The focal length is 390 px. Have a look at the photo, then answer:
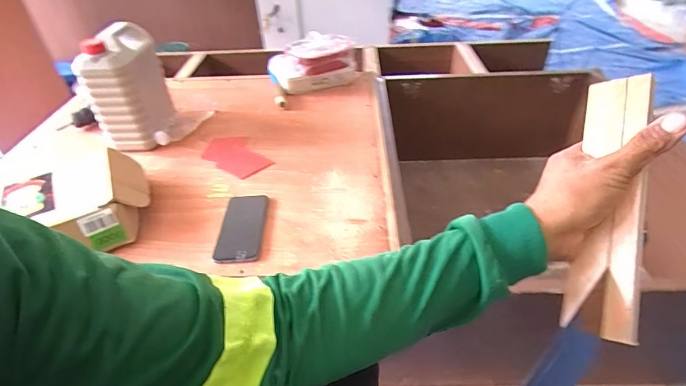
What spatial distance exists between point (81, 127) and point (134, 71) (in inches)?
9.75

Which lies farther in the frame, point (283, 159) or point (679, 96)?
point (679, 96)

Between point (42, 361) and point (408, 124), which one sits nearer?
point (42, 361)

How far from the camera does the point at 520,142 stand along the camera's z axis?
125.8cm

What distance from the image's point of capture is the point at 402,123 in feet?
4.059

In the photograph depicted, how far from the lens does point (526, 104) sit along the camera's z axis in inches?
46.22

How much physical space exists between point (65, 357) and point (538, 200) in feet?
1.191

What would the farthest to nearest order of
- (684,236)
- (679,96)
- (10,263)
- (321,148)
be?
(679,96)
(321,148)
(684,236)
(10,263)

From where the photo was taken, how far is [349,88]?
105.9 cm

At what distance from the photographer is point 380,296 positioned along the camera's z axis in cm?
33.1

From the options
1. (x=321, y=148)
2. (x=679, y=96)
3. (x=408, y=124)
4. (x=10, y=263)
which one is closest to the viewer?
(x=10, y=263)

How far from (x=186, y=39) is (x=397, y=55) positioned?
91.8 centimetres

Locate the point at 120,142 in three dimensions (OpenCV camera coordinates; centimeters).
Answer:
(-48.6, -11.0, 86.0)

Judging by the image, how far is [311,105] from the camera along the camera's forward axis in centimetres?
100.4

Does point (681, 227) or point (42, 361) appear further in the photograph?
point (681, 227)

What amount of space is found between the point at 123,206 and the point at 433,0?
2316 millimetres

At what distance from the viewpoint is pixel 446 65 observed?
4.261 feet

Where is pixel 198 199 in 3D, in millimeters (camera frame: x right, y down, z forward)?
(-274, 13, 745)

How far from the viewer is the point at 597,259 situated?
34.9 cm

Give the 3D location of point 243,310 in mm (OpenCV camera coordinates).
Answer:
(-76, 90, 301)

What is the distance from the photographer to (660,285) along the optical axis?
55.4cm

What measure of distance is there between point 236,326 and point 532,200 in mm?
274

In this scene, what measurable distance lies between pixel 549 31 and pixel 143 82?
6.532 feet
